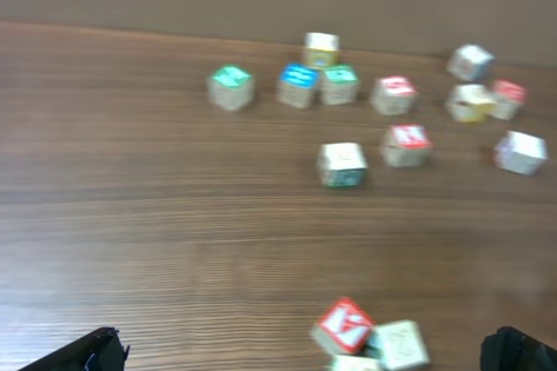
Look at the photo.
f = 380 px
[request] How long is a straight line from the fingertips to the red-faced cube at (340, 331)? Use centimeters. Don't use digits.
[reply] eighteen centimetres
